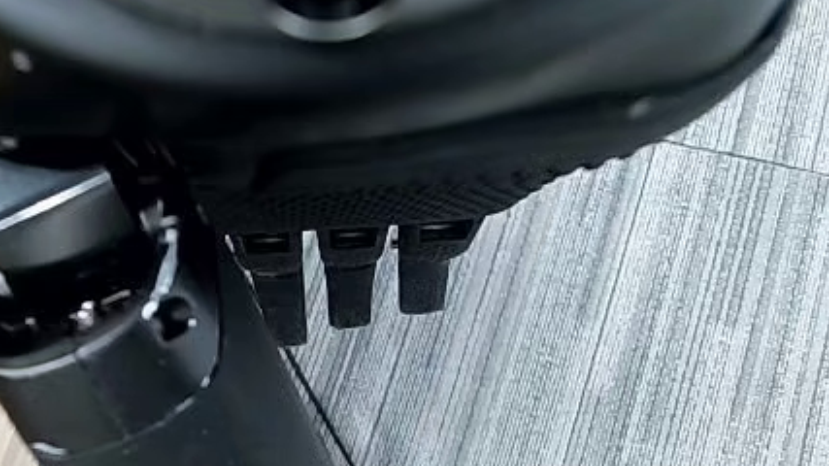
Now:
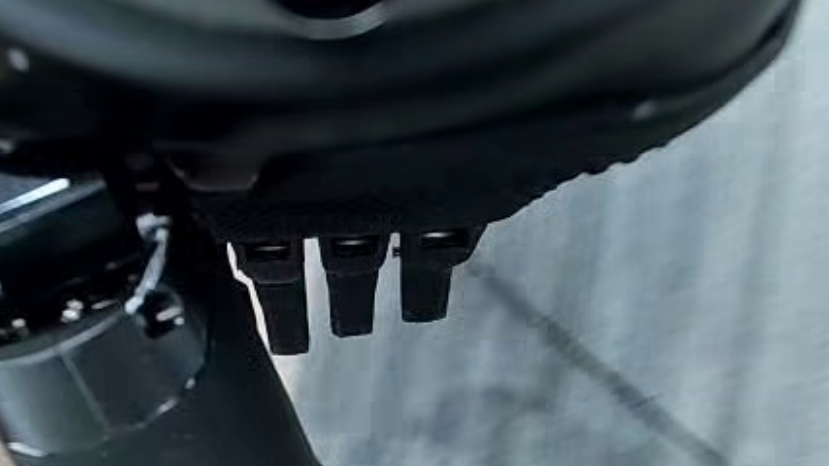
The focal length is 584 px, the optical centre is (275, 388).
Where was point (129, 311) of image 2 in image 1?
moved
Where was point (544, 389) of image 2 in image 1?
hidden
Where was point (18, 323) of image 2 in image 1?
on the gripper
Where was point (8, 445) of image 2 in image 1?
on the gripper
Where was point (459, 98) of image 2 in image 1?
on the gripper
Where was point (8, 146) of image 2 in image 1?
on the gripper
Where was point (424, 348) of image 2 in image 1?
hidden
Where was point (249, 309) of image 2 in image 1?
on the gripper
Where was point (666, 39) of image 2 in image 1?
on the gripper
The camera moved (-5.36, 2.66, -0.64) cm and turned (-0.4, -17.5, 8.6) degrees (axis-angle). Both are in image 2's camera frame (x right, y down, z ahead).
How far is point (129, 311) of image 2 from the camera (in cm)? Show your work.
Match in image 1: it moved, so can't triangulate
Depth by eye ~ 6.1 cm
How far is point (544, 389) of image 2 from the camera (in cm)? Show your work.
Match in image 1: hidden, so can't triangulate
Depth by eye ~ 56.7 cm
